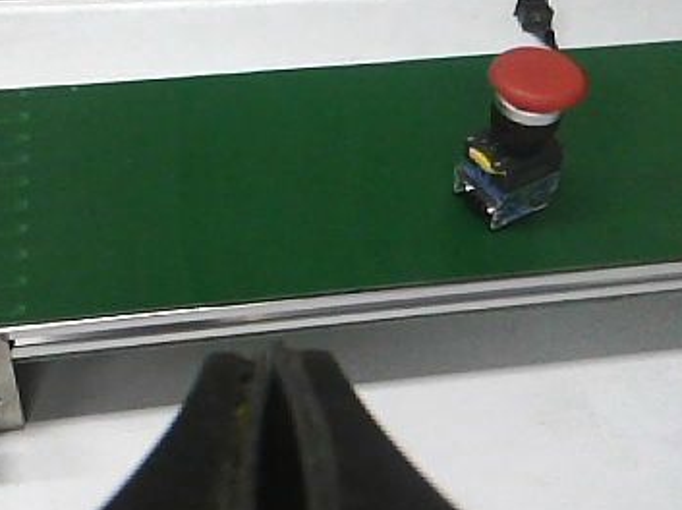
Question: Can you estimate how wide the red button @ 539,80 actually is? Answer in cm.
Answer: Approximately 3.8 cm.

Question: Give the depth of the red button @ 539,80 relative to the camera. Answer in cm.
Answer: It's roughly 38.0 cm from the lens.

